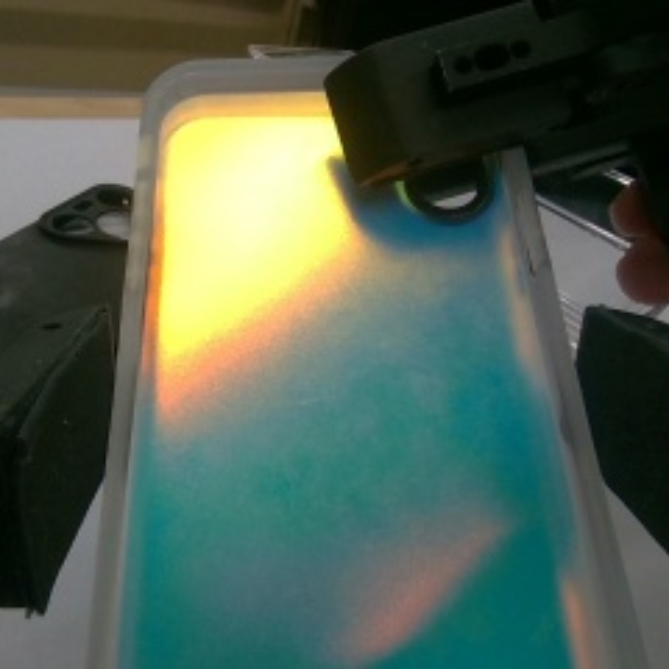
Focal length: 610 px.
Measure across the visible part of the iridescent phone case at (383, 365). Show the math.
True size ~ 6.6 cm
Edges: (118, 365), (570, 365)
Apparent size = 570 - 118 = 452 px
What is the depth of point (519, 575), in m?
0.076
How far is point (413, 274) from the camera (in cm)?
9.4
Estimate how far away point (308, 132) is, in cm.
10.8
